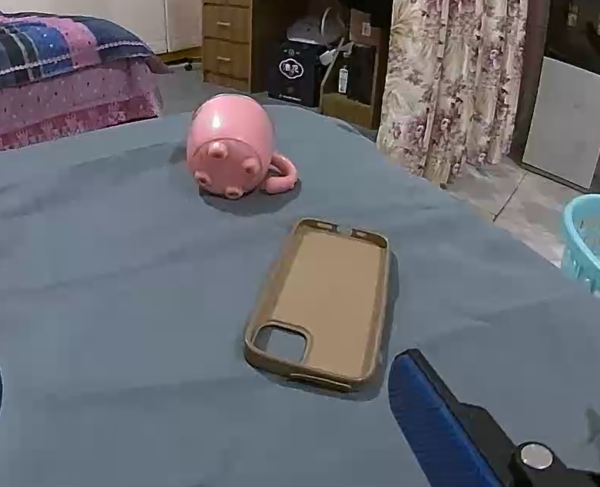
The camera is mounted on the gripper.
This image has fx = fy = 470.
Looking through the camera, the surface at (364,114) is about two hundred eleven centimetres away.
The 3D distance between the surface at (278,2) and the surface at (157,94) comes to one hundred twenty-seven centimetres.
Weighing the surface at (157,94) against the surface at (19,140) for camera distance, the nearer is the surface at (19,140).
